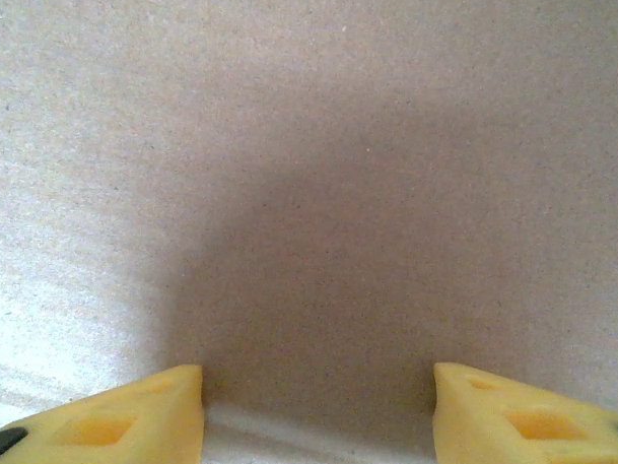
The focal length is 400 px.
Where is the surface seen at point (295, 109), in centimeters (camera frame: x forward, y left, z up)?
(8.9, 0.3, 2.7)

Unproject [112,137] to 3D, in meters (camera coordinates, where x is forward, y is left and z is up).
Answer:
(0.091, 0.045, 0.021)

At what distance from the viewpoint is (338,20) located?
8.8cm

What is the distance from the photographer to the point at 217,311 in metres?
0.093

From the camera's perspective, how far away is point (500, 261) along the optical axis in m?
0.091

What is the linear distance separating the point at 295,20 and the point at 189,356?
0.080m

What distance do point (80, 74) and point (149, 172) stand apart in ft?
0.087

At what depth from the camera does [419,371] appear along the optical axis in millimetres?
93

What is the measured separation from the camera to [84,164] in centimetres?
9.2

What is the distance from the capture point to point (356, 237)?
3.59 inches

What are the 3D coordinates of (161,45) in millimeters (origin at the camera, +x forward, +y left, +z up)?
(89, 33, 41)

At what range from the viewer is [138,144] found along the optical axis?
0.298 ft

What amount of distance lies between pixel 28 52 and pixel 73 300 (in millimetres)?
57

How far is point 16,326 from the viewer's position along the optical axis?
0.095m

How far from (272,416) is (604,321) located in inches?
3.16

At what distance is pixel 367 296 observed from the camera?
0.092 meters

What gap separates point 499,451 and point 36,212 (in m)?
0.106

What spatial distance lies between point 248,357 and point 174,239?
3.3 cm
